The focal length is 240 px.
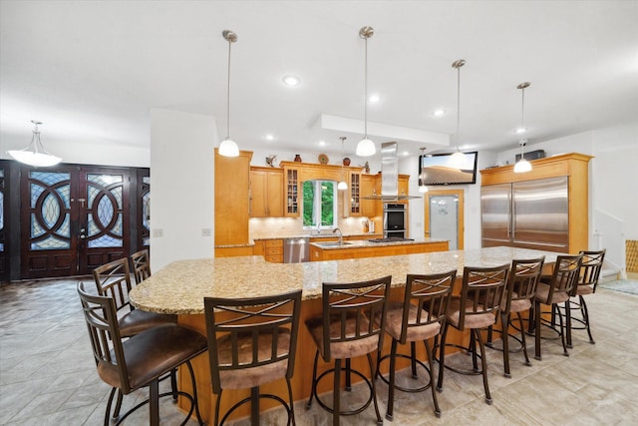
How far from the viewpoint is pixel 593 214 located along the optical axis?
4.46 meters

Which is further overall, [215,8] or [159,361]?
[215,8]

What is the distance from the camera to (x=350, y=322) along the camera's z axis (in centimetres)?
162

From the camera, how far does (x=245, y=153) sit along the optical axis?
395 centimetres

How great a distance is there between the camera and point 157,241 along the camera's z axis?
339cm

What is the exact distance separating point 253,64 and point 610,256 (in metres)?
7.51

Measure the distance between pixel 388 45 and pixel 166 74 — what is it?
2343mm

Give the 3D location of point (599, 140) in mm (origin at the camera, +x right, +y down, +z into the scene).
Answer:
(5373, -1393, 4633)

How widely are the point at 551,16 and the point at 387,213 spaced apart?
4.07 meters

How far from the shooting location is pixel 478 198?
578cm

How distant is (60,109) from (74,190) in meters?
2.41

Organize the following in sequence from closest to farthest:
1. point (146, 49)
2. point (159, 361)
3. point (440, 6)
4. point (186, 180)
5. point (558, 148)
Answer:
point (159, 361)
point (440, 6)
point (146, 49)
point (186, 180)
point (558, 148)

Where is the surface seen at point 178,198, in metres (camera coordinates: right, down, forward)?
(-2.02, -0.22, 3.49)

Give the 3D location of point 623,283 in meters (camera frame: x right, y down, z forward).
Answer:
(5.77, 1.34, 4.59)

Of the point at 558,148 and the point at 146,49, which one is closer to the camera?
the point at 146,49

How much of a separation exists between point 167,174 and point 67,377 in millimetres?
2383

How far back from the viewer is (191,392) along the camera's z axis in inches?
64.8

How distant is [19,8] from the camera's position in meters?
1.82

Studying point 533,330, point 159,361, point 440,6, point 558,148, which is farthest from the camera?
point 558,148

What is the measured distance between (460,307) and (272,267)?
1.50 meters

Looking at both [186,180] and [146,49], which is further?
[186,180]

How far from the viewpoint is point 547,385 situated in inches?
76.3

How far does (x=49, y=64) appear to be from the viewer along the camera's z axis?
2.48m
